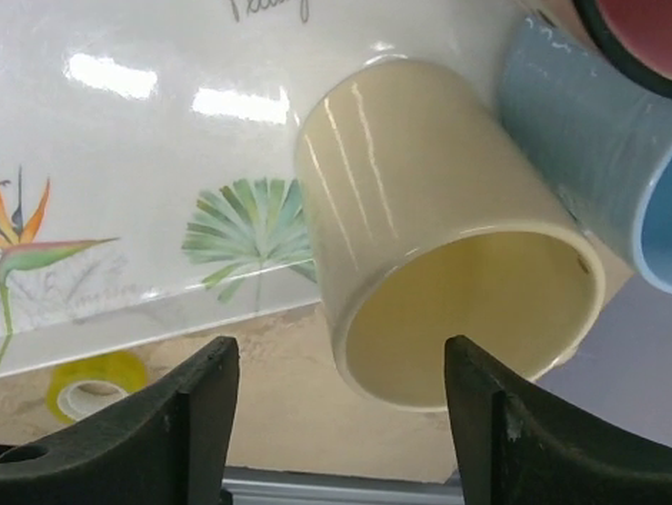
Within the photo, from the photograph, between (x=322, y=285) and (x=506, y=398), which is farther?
(x=322, y=285)

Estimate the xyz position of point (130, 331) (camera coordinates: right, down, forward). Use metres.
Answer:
(-0.095, 0.036, 0.258)

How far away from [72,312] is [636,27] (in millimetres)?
245

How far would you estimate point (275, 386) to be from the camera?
321mm

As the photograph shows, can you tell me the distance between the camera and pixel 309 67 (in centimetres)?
20.3

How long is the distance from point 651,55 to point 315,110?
133mm

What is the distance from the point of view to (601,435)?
7.9 centimetres

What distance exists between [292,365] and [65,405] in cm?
11.8

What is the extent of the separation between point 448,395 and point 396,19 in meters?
0.130

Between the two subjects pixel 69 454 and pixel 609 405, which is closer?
pixel 69 454

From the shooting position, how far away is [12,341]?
0.261 metres

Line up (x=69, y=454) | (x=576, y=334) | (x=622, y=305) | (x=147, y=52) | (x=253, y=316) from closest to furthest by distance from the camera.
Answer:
(x=69, y=454), (x=576, y=334), (x=147, y=52), (x=253, y=316), (x=622, y=305)

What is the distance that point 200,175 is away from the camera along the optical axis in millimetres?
224

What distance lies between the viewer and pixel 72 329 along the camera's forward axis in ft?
0.855

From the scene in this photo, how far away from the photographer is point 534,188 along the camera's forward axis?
6.06 inches

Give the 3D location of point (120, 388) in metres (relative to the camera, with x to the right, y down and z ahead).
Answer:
(-0.107, 0.068, 0.278)

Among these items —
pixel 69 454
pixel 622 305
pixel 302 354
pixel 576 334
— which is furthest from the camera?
pixel 622 305

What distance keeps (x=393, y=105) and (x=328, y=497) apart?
317 mm

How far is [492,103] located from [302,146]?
0.076m

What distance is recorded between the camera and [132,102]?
20.2cm

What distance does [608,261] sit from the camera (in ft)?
0.979

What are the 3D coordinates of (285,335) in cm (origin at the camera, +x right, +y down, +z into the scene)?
(-2.7, 4.4, 29.6)

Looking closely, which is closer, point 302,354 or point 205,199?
point 205,199
